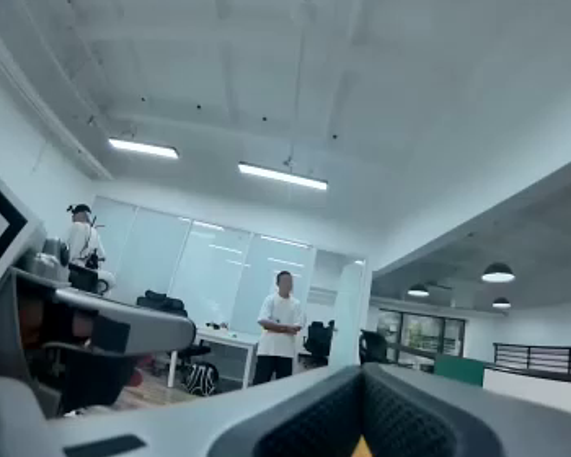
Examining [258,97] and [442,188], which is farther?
[258,97]

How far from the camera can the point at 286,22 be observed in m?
2.193

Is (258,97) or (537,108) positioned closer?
(537,108)

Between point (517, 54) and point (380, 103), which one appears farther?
point (380, 103)

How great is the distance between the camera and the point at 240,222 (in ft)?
14.245

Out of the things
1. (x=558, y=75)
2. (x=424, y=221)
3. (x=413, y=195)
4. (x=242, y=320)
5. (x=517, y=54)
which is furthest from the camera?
(x=242, y=320)

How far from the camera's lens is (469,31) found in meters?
1.520

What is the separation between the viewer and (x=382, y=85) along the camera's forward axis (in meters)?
2.486

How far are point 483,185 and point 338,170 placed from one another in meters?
2.670

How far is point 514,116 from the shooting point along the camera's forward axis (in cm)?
124.1

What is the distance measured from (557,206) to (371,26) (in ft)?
13.742

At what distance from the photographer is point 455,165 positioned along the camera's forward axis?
2.060 metres

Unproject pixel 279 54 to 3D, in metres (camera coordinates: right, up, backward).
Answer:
(-0.171, 1.969, -2.570)

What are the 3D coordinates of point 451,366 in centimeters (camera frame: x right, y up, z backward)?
(119.2, -107.4, -140.8)

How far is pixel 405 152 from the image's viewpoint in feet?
10.606

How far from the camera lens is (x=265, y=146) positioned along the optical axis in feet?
13.350

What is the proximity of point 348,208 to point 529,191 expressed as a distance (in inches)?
133.22

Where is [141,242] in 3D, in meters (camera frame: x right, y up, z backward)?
(-2.507, -0.215, -4.247)

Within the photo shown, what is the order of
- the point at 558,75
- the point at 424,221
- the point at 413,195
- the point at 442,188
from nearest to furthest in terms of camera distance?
the point at 558,75, the point at 442,188, the point at 424,221, the point at 413,195

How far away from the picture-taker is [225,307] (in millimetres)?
3855

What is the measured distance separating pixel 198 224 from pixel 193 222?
9.5 centimetres

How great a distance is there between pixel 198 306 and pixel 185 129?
2.947 meters

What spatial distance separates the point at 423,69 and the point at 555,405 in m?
3.050
